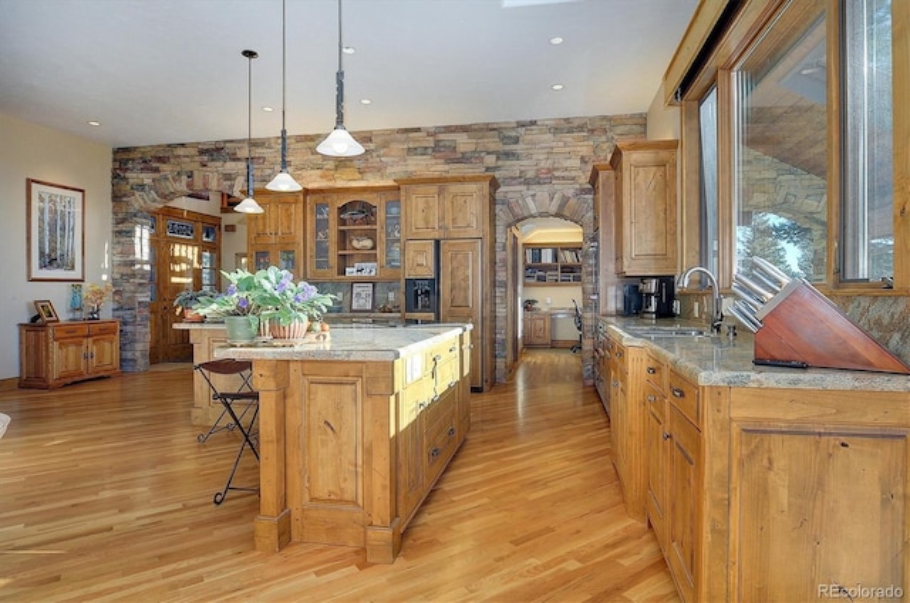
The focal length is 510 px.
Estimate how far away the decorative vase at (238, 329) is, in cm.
245.3
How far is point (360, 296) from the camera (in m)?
6.75
